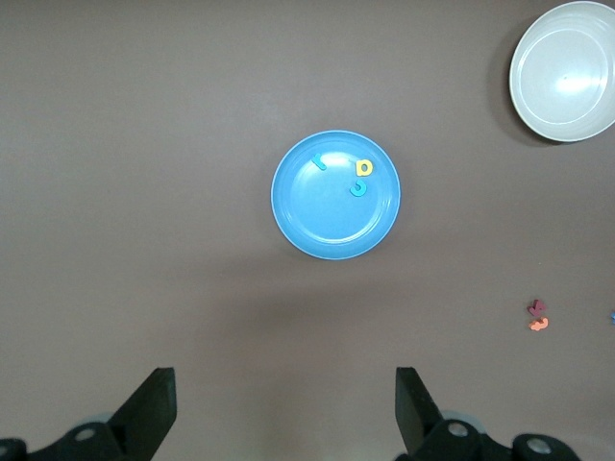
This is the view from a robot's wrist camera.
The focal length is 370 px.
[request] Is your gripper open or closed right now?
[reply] My gripper is open, with its two black fingers spread wide apart.
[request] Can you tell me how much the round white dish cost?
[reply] No, I can't tell its price from a photo.
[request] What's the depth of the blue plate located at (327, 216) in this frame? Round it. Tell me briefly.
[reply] Along the camera's viewing axis, the blue plate located at (327, 216) is 0.59 m out.
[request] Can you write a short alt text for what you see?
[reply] A top-down view of a robot gripper over a grey-brown surface with dishes and a few small colourful pieces.
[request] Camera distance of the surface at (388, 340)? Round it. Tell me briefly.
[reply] The camera is separated from the surface at (388, 340) by 0.64 m.
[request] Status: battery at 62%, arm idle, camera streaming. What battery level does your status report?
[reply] 62%
